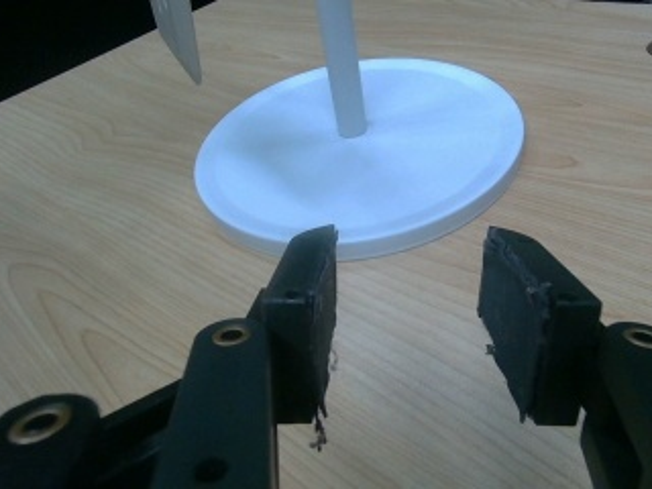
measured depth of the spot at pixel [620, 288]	0.18 meters
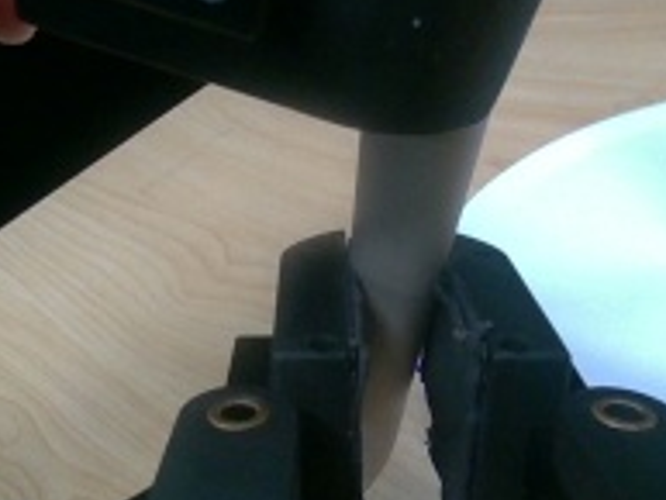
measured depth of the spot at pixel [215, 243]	0.37 meters
